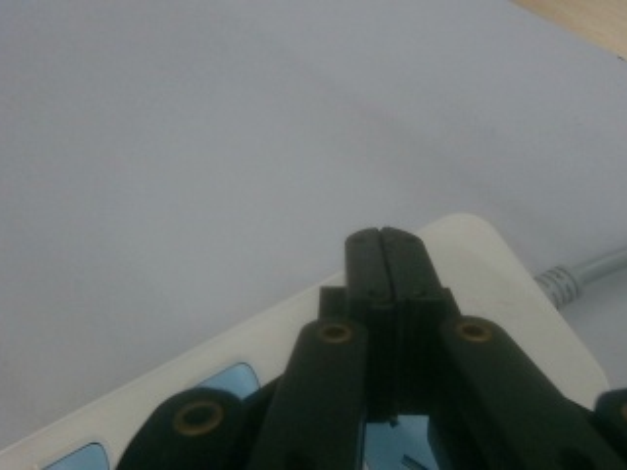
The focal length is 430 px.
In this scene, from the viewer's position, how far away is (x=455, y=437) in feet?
0.217

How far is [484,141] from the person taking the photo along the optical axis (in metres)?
0.175

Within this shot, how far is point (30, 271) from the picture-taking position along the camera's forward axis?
0.168m

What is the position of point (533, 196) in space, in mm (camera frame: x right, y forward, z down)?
(88, 164, -15)

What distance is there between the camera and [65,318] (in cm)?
15.9

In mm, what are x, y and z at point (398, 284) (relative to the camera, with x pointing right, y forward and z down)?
(17, 82, 10)

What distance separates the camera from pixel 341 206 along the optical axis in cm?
16.8

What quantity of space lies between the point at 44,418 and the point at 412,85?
191 millimetres

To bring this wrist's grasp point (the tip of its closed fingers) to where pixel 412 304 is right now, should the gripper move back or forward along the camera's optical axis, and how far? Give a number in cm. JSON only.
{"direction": "back", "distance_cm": 3.4}

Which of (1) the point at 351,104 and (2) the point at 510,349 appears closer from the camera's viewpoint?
(2) the point at 510,349

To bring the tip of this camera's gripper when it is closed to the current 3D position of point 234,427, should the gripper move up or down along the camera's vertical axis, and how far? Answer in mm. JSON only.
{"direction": "down", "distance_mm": 17}

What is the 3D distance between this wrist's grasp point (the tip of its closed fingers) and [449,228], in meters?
0.034

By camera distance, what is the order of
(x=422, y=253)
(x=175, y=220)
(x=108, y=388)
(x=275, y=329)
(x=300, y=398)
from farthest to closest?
(x=175, y=220)
(x=108, y=388)
(x=275, y=329)
(x=422, y=253)
(x=300, y=398)

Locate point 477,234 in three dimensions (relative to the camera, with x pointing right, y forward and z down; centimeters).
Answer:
(5.1, 12.9, 0.0)

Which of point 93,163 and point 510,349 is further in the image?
point 93,163

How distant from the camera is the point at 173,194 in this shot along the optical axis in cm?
17.6

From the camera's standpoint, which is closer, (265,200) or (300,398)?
(300,398)

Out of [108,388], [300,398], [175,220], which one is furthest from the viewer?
[175,220]

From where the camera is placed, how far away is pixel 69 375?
0.495 feet

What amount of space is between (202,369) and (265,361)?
1.7 cm

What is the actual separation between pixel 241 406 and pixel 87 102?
0.187m

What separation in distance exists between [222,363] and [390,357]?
2.23 inches

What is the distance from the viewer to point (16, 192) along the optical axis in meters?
0.183

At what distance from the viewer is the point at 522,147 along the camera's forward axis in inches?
6.81

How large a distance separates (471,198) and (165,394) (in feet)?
0.416

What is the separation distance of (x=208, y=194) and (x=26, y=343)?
83mm

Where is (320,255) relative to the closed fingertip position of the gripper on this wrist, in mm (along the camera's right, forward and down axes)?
(-14, 49, -1)
